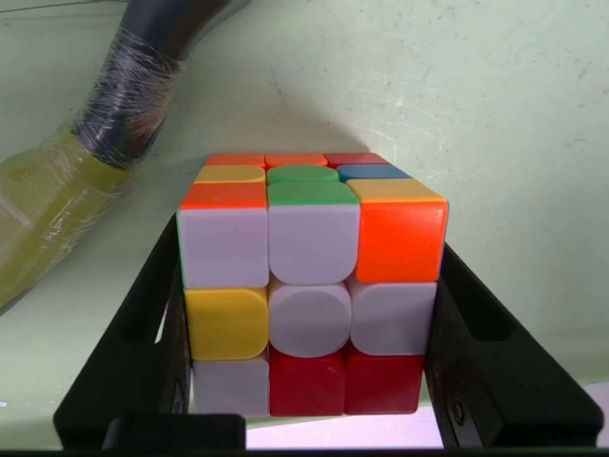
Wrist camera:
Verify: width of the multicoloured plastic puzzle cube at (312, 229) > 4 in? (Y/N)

N

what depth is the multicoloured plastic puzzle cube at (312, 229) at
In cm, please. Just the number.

9.0

